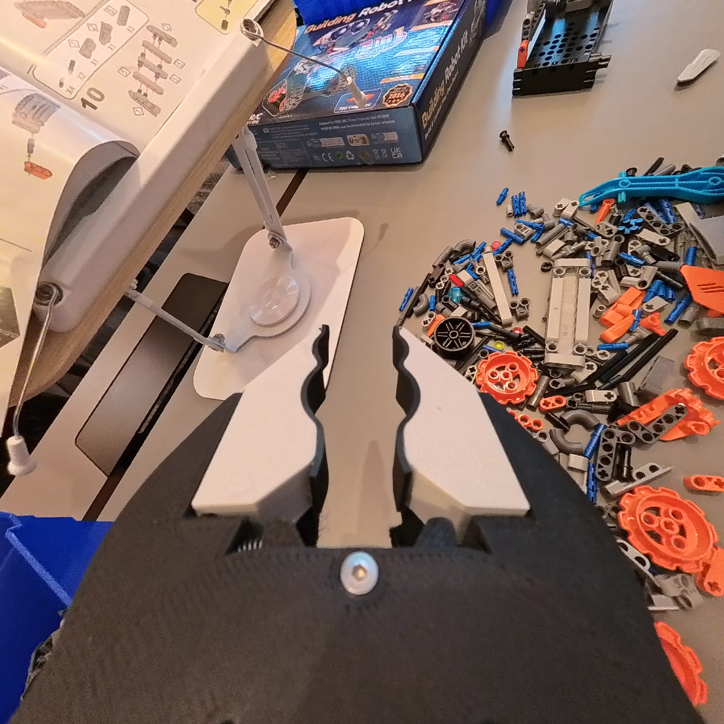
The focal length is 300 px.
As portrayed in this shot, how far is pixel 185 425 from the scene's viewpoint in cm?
32.1

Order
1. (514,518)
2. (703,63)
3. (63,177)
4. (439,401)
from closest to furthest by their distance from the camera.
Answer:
(514,518)
(439,401)
(63,177)
(703,63)

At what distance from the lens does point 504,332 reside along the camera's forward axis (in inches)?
9.09

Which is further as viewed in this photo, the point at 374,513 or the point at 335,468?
the point at 335,468

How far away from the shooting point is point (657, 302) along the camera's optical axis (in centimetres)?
20.5

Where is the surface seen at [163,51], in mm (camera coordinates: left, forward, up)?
(113, 172, 176)

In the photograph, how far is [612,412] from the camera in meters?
0.20

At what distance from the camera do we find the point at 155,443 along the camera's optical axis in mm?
325

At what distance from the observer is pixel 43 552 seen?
0.20m

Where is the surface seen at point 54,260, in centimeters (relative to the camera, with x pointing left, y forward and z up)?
(14.4, 14.2, 4.7)

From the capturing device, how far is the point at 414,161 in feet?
1.13

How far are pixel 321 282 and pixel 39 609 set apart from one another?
0.37 meters

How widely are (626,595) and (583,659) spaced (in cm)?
1.7

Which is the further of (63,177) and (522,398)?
(522,398)

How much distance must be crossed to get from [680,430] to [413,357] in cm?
18.8

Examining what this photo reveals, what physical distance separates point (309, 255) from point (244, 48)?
0.594 feet

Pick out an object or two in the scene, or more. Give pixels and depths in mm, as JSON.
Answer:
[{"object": "open booklet", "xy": [98, 66], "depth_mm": 160}, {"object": "blue box", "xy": [395, 133], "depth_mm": 323}]

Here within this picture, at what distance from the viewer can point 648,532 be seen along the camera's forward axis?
169mm
